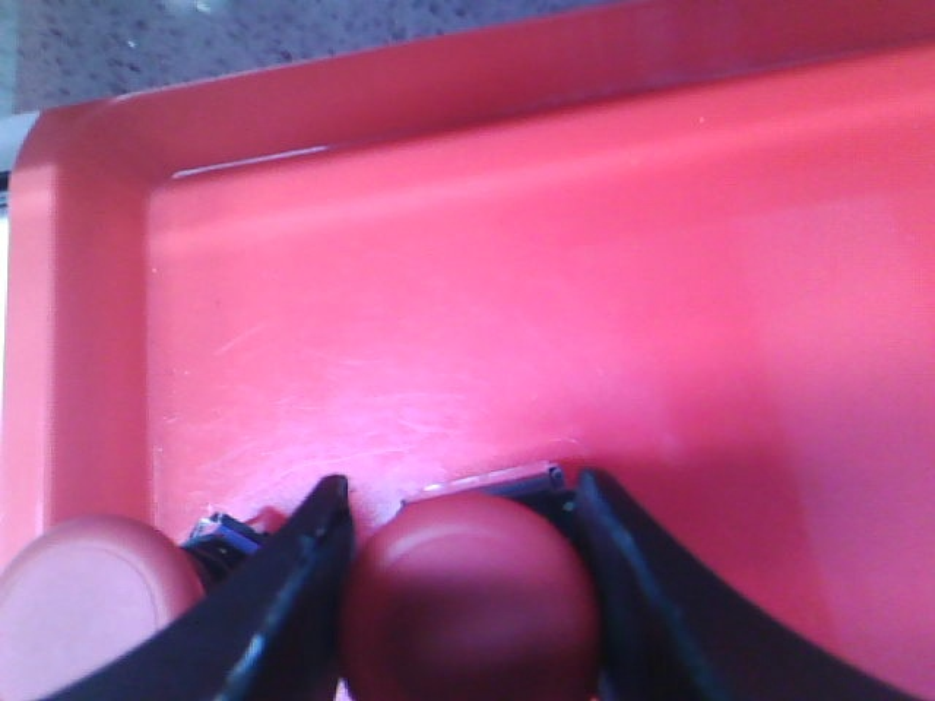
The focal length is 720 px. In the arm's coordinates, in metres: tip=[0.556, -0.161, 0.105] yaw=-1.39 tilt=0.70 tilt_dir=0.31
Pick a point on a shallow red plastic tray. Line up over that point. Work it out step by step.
Shallow red plastic tray: at (403, 269)
Going straight down, the gripper lands at: (481, 530)
Error right in the picture ~ -0.029 m
Error up in the picture ~ 0.081 m
Picture right, in the arm's axes = (cos(yaw), sin(yaw)) = (cos(-1.39), sin(-1.39)) = (0.180, -0.984)
Picture up, in the arm's axes = (-sin(yaw), cos(yaw)) = (0.984, 0.180)
Move = error right * picture right + error up * picture up = -0.029 * (0.180, -0.984) + 0.081 * (0.984, 0.180) = (0.074, 0.043) m
Target = tip + move = (0.556, -0.161) + (0.074, 0.043) = (0.630, -0.118) m
Length of the move = sqrt(0.074**2 + 0.043**2) = 0.086 m
Lined up already (within 0.02 m)? 0.086 >= 0.02, so no
